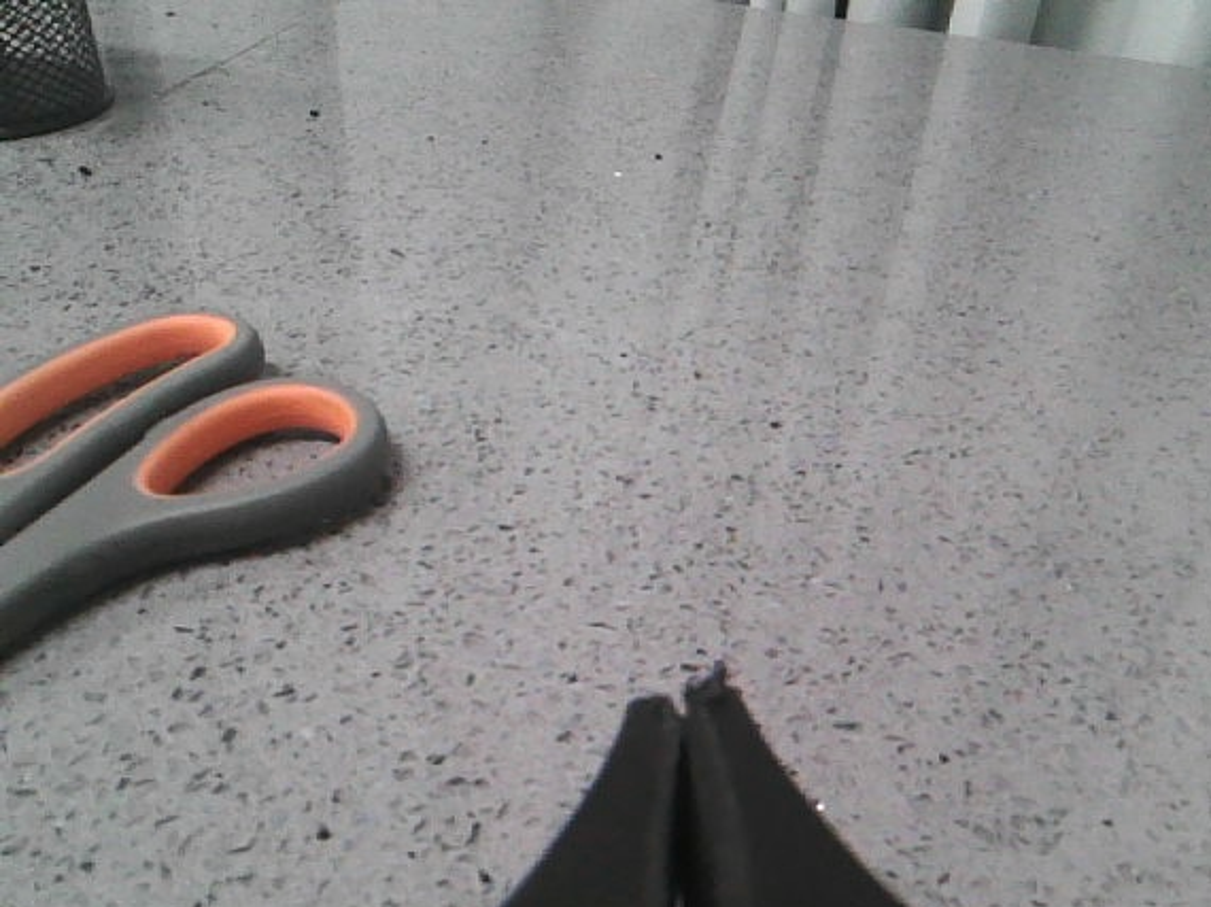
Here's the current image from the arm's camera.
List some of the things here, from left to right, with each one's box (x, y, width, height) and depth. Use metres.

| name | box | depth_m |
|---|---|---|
| black mesh pen holder | [0, 0, 113, 140] | 0.346 |
| gray and orange scissors | [0, 314, 389, 340] | 0.184 |

